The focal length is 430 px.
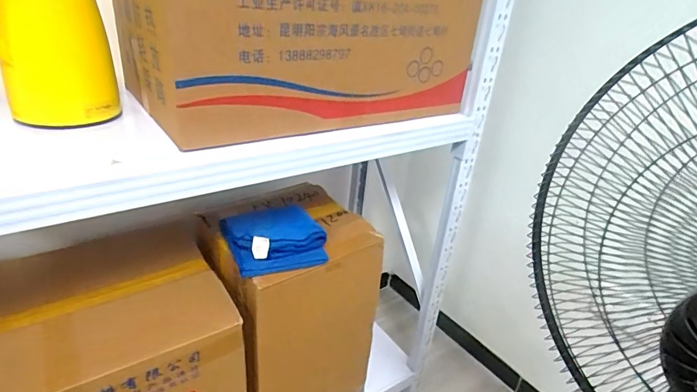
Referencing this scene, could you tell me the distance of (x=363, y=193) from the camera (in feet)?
4.527

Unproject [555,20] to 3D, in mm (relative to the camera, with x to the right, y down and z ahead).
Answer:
(604, -513, 1258)

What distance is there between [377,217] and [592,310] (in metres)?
0.930

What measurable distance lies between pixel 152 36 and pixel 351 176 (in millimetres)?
762

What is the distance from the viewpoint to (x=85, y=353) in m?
0.693

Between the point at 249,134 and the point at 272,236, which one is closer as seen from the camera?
the point at 249,134

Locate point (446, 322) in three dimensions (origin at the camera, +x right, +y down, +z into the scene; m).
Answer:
(0.375, 0.486, 1.649)

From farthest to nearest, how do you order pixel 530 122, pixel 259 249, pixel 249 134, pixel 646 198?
pixel 530 122, pixel 259 249, pixel 249 134, pixel 646 198

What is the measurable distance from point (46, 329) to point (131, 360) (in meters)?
0.196

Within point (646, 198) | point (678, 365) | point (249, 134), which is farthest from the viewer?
point (249, 134)

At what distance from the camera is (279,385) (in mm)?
1023

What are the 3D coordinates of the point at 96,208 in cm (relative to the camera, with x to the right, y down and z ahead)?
(-32.2, 1.6, 54.9)

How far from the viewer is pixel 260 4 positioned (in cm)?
58.9

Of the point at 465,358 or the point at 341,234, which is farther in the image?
the point at 465,358

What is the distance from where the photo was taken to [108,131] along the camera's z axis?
2.576 ft

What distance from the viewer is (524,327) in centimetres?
147.6

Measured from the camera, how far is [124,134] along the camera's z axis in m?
0.796

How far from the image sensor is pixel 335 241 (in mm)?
925

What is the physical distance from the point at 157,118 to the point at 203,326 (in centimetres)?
37.0

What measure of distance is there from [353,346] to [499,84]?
919 mm

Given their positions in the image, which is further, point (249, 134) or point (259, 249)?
point (259, 249)

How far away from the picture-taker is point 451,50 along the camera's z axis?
828 mm

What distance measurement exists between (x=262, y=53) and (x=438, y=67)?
0.362 metres
